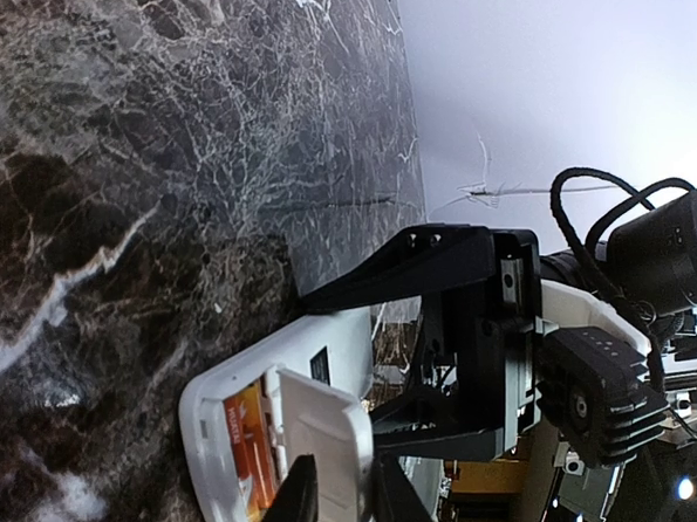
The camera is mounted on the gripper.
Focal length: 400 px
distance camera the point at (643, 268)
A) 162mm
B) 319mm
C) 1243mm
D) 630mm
A
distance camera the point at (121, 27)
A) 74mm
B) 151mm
A
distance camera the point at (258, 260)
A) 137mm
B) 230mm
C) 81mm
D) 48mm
A
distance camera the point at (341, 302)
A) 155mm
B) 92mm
A
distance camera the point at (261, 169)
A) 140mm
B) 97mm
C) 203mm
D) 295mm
A
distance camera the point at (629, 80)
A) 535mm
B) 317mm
A
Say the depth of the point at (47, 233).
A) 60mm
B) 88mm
A
